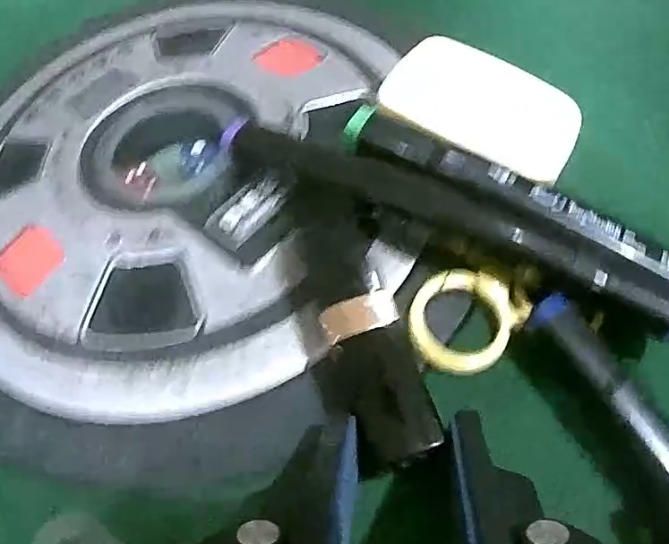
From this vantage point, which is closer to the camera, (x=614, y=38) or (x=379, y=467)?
(x=379, y=467)

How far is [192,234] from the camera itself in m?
0.16

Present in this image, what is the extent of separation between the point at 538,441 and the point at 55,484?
125mm

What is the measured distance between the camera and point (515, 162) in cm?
15.3

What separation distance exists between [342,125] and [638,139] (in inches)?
4.51

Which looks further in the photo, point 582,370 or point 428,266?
point 428,266

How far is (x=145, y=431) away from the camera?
0.13m

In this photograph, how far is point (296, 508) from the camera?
8.6 cm

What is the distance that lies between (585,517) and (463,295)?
0.225 ft

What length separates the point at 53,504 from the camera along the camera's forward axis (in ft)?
0.39

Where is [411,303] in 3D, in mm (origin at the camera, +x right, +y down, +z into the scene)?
(21, 9, 148)

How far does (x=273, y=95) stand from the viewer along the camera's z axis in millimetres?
197

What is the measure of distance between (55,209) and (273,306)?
88 mm

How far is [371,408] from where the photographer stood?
0.398 ft

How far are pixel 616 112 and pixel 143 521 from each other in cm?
21.6

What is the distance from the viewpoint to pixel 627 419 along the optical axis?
114 mm

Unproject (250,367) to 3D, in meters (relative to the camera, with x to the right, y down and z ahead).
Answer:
(-0.022, 0.024, 0.139)

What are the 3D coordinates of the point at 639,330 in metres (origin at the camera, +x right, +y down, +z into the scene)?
(0.084, 0.016, 0.135)

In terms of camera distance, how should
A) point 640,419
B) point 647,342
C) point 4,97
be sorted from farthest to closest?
point 4,97, point 647,342, point 640,419

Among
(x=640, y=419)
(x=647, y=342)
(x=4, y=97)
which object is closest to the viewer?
(x=640, y=419)

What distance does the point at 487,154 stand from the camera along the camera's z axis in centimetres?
15.3

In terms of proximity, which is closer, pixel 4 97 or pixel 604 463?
pixel 604 463
